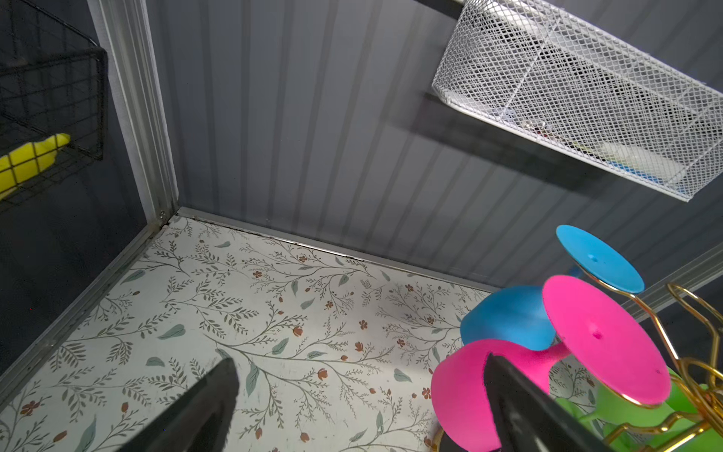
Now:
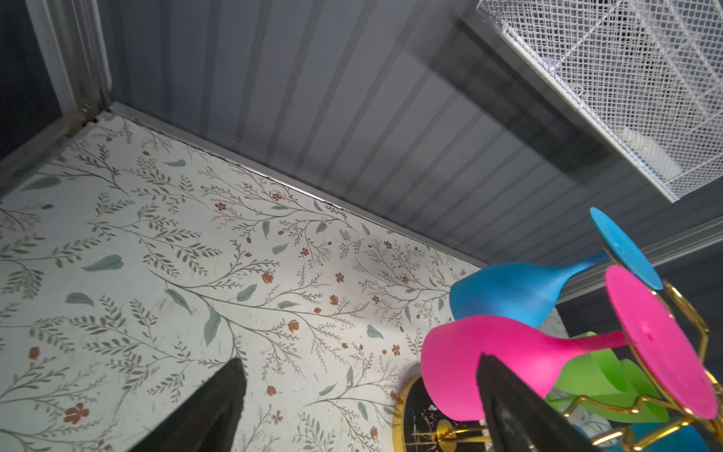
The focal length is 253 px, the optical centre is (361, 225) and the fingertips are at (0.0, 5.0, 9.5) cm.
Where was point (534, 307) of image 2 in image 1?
[534, 328]
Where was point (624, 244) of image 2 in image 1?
[603, 255]
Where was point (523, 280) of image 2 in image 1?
[520, 303]
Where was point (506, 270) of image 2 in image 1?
[504, 296]
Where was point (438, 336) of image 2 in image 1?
[444, 367]
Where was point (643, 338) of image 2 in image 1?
[581, 335]
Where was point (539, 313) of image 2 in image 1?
[540, 334]
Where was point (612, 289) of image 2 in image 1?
[547, 293]
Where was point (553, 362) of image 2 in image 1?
[535, 374]
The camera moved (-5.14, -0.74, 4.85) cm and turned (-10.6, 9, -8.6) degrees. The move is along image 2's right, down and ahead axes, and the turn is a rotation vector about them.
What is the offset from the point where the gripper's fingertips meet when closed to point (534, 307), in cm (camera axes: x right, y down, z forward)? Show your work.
Match in image 1: (534, 328)
Lens distortion: small
Corrected for the turn = (534, 328) rotated by (10.6, -9, 8.6) degrees = (462, 289)
Parallax in x = 462 - 534 = -72 px
Pixels from centre = 462 - 361 = 101 px
Depth = (focal length · move right - pixels from centre · move ahead) / parallax = (253 · (-5.14) - 101 · 4.85) / (-72) = (-1300.42 - 489.85) / (-72) = -1790.27 / (-72) = 24.9 cm
Right of the camera ≈ 17.0 cm
Down from the camera ≈ 7.6 cm
Offset = (right, down, depth) - fingertips = (17.0, 7.6, 24.9) - (0.0, 5.0, 9.5) = (17.0, 2.6, 15.4) cm
If I closed now, would that point be between the fingertips? no
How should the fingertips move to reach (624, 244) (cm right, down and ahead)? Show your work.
Match in image 1: (603, 255)
Lens distortion: small
Corrected for the turn = (603, 255) rotated by (10.6, -9, 8.6) degrees = (531, 236)
Parallax in x = 531 - 624 = -93 px
Pixels from centre = 531 - 361 = 170 px
Depth = (focal length · move right - pixels from centre · move ahead) / parallax = (253 · (-5.14) - 170 · 4.85) / (-93) = (-1300.42 - 824.5) / (-93) = -2124.92 / (-93) = 22.8 cm
Right of the camera = (x - centre x) · depth / focal length = (624 - 361) · 22.8 / 253 = 23.7 cm
Down from the camera = (y - centre y) · depth / focal length = (244 - 225) · 22.8 / 253 = 1.7 cm
Offset = (right, down, depth) - fingertips = (23.7, 1.7, 22.8) - (0.0, 5.0, 9.5) = (23.7, -3.3, 13.3) cm
If I closed now, would that point be between the fingertips? no
